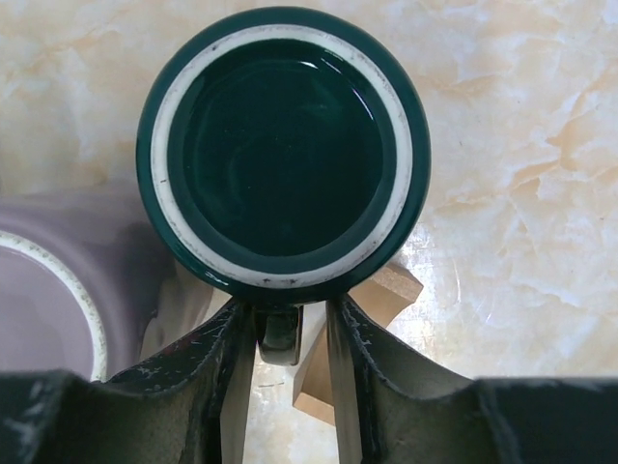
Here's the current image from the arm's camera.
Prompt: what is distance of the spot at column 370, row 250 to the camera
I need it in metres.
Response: I'd say 0.116 m.

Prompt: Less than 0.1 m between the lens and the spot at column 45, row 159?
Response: No.

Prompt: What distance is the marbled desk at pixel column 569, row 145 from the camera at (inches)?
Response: About 7.6 in from the camera.

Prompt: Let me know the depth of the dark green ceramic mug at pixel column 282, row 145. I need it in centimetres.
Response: Its depth is about 11.8 cm.

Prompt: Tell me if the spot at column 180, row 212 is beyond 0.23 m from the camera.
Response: No.

